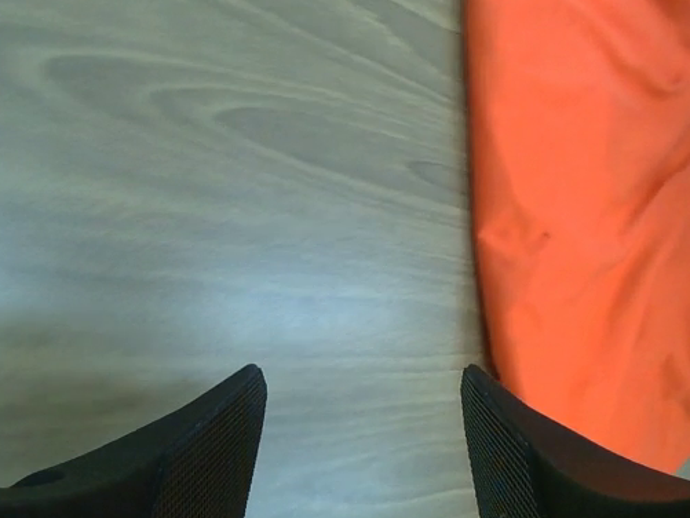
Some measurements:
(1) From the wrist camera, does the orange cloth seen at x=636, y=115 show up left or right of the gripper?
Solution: Right.
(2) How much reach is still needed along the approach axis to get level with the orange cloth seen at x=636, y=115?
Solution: 0.273 m.
